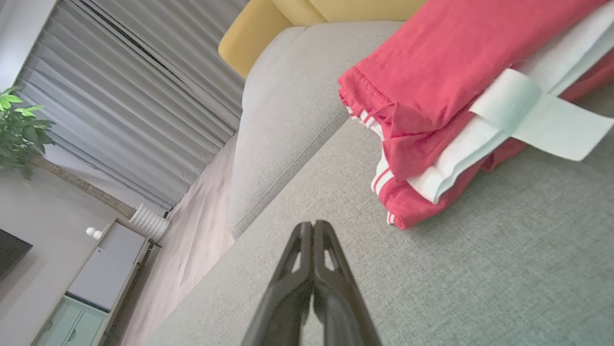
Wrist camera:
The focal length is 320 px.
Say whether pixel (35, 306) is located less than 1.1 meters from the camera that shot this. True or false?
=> False.
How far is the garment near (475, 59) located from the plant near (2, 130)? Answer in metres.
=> 3.57 meters.
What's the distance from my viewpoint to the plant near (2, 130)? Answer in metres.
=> 2.58 meters.
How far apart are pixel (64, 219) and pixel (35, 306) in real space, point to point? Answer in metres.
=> 0.99 meters.
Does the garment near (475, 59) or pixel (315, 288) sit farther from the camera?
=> The garment near (475, 59).
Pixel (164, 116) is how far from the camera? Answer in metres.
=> 3.62 meters.
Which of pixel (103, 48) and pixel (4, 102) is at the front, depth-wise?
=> Pixel (4, 102).
